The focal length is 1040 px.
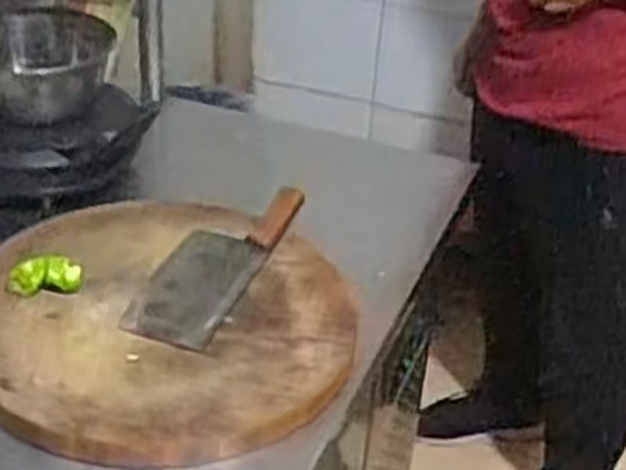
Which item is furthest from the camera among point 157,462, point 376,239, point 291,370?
point 376,239

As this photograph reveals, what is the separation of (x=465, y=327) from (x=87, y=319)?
0.907 metres

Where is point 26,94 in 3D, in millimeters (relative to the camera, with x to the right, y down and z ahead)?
(-378, -185, 1346)

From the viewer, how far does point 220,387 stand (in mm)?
1022

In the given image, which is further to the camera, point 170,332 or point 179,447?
point 170,332

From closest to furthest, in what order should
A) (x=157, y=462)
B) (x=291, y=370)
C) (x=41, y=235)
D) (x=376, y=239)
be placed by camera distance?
(x=157, y=462) < (x=291, y=370) < (x=41, y=235) < (x=376, y=239)

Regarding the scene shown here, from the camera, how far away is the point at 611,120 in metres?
1.500

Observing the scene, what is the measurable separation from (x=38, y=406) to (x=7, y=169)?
510mm

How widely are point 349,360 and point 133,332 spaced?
9.07 inches

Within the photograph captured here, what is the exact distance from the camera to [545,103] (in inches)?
58.88

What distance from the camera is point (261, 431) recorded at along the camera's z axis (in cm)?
98.6

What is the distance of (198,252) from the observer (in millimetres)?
1194

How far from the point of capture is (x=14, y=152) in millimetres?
1367

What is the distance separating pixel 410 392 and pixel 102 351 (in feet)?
2.246

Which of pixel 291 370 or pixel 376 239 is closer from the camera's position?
pixel 291 370

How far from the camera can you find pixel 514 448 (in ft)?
6.771

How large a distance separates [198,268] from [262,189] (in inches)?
14.94

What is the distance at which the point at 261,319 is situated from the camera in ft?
3.649

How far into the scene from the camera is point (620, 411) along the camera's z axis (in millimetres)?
2113

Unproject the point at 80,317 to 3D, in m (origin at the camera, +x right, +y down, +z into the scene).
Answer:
(-0.253, 0.090, 1.108)

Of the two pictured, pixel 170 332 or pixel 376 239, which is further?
pixel 376 239

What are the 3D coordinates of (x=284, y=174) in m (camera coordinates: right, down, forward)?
(-0.043, -0.090, 1.555)

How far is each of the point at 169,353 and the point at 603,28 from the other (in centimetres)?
72.0
